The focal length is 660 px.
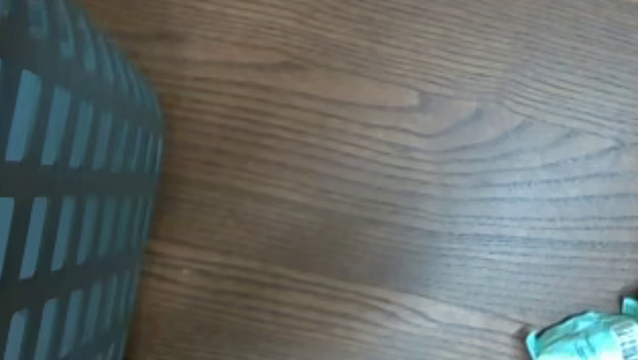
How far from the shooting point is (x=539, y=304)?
39.2 cm

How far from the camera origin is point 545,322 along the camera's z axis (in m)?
0.39

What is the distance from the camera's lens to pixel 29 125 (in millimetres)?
213

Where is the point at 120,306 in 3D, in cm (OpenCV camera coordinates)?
(-9.8, 6.4, 35.8)

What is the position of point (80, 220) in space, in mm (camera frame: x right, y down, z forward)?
(-88, 16, 272)

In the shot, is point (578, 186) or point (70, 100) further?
point (578, 186)

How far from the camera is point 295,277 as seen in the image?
0.41 meters

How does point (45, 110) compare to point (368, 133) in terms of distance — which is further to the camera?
point (368, 133)

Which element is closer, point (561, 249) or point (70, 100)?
point (70, 100)

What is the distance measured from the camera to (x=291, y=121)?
41.2 centimetres

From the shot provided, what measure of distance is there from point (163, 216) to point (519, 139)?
220 millimetres

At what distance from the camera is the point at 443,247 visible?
0.40 m

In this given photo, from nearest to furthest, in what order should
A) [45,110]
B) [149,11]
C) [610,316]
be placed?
[45,110] < [610,316] < [149,11]

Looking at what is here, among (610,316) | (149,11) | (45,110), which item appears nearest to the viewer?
(45,110)

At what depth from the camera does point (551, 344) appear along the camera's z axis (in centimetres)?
37.5

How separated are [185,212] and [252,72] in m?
0.09

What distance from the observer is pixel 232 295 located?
410mm

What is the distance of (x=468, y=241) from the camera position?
0.40m

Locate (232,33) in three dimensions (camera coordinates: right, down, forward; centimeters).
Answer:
(-5.0, -8.9, 41.7)

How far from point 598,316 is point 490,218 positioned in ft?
0.30

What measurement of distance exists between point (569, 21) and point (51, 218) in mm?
313

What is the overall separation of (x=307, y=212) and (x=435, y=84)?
0.364ft
